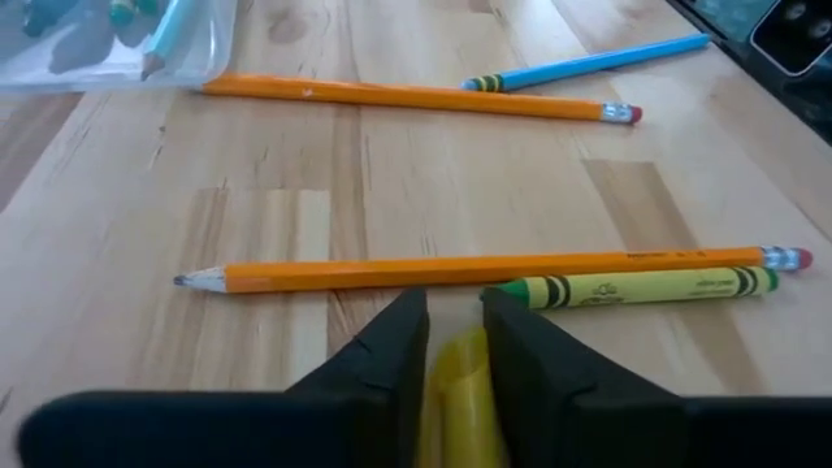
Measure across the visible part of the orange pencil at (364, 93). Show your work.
Physical size ≈ 16.3 cm
Edge pixels: (210, 83), (640, 112)
Size in the image = √((640 − 210)² + (112 − 83)²) = 431 px
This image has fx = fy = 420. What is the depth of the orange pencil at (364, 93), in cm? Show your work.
Distance from the camera = focal length × physical size / size in the image = 420 × 16.3 / 431 = 15.9 cm
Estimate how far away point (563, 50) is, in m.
0.20
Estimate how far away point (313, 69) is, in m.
0.17
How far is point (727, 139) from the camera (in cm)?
17.1
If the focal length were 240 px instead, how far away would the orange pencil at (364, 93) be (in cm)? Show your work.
Distance from the camera = focal length × physical size / size in the image = 240 × 16.3 / 431 = 9.1 cm
